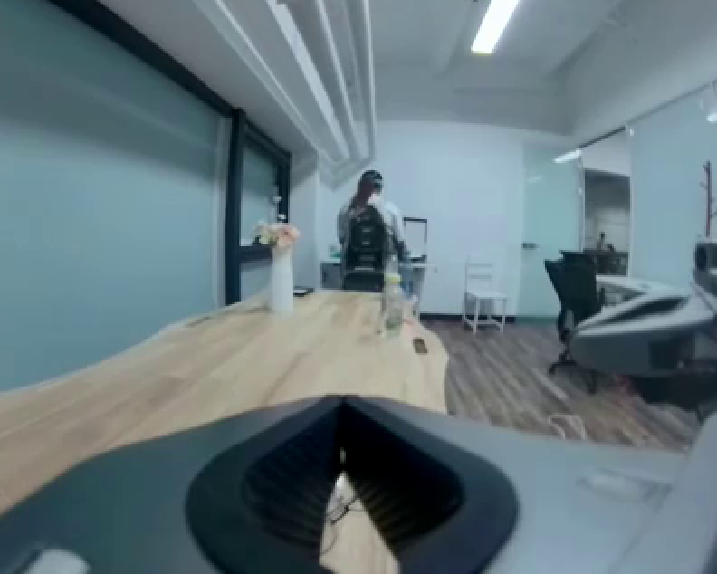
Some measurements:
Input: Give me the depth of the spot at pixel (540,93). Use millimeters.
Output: ~3010 millimeters
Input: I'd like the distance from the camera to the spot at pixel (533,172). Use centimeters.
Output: ~317.3 centimeters
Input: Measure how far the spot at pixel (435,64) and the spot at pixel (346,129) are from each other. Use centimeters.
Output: ~194.5 centimeters
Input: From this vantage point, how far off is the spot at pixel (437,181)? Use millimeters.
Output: ~3308 millimeters
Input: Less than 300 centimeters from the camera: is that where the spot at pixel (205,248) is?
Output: Yes
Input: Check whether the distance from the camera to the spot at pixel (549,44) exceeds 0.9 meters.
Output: Yes
